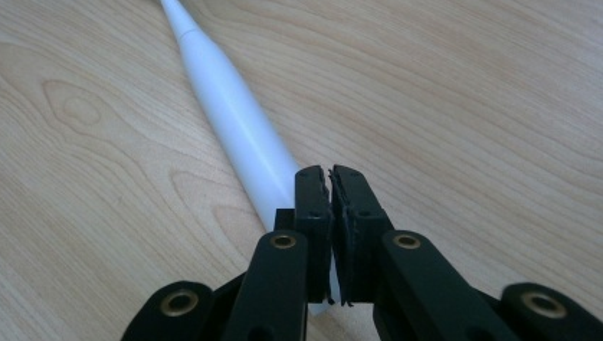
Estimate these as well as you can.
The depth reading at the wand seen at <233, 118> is 14.3 centimetres.
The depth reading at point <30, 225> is 14.0 centimetres.
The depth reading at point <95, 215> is 14.2 centimetres.
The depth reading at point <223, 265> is 13.3 centimetres.
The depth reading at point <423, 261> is 6.3 centimetres.
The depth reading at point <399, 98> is 16.8 centimetres.
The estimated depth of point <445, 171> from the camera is 15.1 centimetres.
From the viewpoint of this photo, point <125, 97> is 16.9 centimetres away.
